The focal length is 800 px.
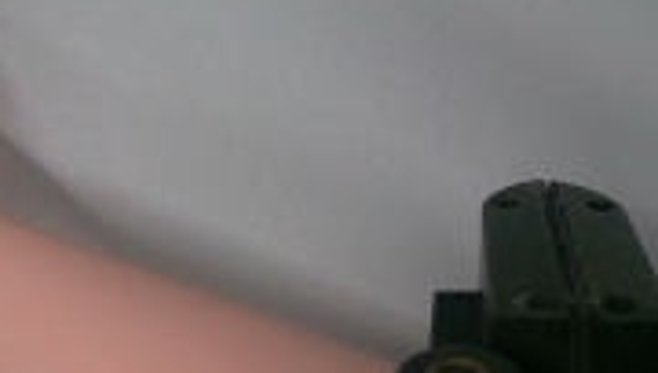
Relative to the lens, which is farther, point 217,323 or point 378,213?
point 378,213

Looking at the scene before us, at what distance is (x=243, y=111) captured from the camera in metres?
0.14

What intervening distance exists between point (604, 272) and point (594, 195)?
4.4 centimetres

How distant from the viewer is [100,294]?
12.4cm

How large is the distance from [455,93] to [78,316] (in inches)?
2.65

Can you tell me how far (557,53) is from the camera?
131mm

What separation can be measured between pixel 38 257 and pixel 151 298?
18mm

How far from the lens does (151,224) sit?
0.446 feet

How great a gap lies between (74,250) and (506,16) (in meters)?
0.08

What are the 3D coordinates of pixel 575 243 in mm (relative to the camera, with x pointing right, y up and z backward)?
(28, -6, -86)

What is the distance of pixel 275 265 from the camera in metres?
0.13

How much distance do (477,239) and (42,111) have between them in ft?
0.25

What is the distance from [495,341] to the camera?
0.08 meters

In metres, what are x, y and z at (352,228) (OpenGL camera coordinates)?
(0.004, -0.007, -0.130)

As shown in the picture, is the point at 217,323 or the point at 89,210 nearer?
the point at 217,323

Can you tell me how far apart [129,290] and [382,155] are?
0.04 metres

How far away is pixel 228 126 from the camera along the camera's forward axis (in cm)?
13.8

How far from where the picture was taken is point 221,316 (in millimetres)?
107

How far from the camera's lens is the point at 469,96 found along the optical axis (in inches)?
5.20

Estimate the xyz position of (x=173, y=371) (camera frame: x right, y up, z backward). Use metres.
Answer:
(-0.017, -0.021, -0.095)
